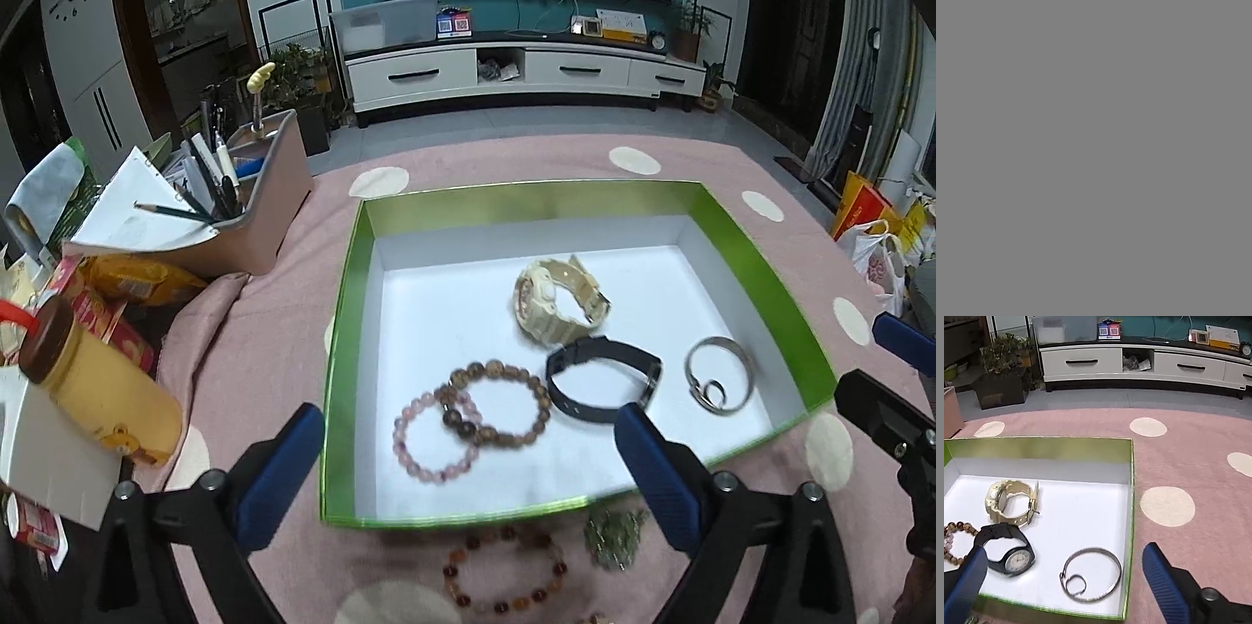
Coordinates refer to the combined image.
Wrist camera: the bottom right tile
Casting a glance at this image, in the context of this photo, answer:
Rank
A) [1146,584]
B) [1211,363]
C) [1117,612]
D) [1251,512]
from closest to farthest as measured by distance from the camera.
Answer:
[1117,612] → [1146,584] → [1251,512] → [1211,363]

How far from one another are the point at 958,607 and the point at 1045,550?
0.606 ft

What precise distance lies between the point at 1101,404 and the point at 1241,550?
1.482 meters

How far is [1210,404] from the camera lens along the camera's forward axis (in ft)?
5.419

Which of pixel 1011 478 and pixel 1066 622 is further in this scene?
pixel 1011 478

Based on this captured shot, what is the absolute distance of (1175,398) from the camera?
67.41 inches

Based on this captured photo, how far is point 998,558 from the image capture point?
236 millimetres

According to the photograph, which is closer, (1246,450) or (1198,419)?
(1246,450)

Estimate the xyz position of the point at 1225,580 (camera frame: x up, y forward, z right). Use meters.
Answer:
(-0.114, 0.211, 0.141)

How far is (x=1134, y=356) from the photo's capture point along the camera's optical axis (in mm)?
1730

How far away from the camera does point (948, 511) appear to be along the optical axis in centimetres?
29.0

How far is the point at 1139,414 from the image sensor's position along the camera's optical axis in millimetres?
491

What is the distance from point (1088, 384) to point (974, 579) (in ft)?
6.175

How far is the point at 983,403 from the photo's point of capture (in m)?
1.677

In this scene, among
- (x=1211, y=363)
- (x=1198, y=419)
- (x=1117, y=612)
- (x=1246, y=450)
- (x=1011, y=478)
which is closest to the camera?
(x=1117, y=612)

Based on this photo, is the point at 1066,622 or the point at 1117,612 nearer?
the point at 1066,622

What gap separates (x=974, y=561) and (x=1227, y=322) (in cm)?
238.0

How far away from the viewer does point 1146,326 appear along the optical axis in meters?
1.743

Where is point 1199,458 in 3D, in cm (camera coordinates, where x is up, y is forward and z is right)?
(2.1, 37.6, 17.0)

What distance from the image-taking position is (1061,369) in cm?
169.1

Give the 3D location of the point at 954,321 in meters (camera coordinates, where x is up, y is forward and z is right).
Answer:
(2.549, 2.887, -2.267)

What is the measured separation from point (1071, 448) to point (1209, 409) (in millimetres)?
1596

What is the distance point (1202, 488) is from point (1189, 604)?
0.277 metres
